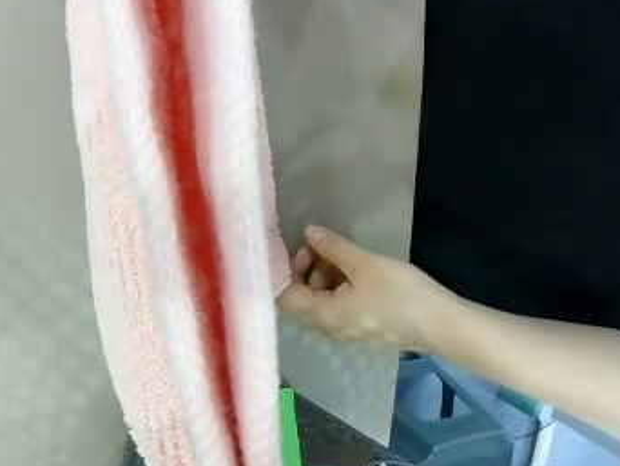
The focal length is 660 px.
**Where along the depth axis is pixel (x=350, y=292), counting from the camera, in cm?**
48.4 cm

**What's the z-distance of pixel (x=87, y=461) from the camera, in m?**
0.507 m

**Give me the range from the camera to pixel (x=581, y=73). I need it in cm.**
43.6 cm

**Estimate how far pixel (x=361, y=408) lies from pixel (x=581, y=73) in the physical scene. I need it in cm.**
36.1 cm

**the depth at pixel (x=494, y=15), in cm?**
51.1 cm

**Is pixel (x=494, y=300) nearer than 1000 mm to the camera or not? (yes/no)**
Yes

